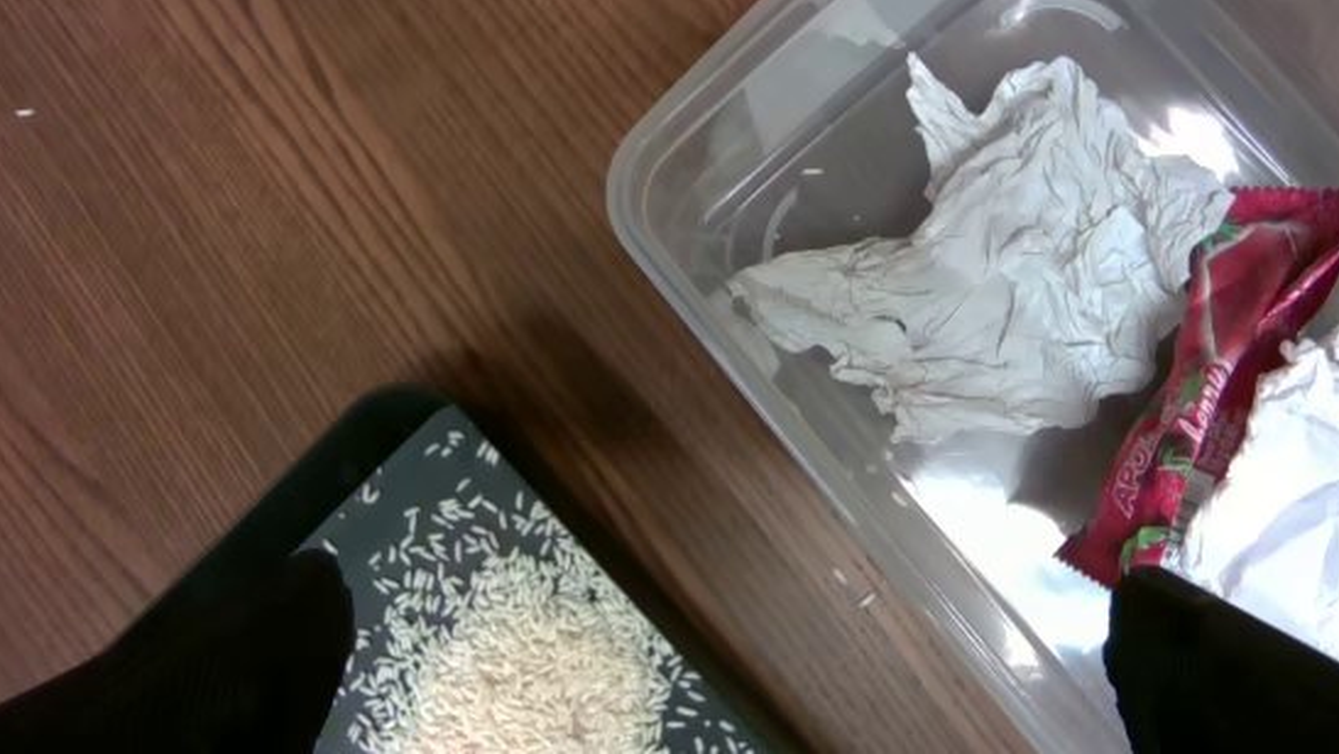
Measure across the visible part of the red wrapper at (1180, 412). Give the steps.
True span ~ 13.0 cm
Endpoints: (1087, 573), (1309, 190)
Span in the image = sqrt((1309 - 1087)**2 + (573 - 190)**2) = 443 px
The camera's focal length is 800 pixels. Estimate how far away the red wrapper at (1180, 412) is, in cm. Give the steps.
Distance = focal length * true span / span in the image = 800 * 13.0 / 443 = 23.5 cm
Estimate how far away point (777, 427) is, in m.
0.27
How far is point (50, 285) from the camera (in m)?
0.30
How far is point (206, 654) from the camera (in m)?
0.07
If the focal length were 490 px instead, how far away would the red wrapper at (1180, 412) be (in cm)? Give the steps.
Distance = focal length * true span / span in the image = 490 * 13.0 / 443 = 14.4 cm
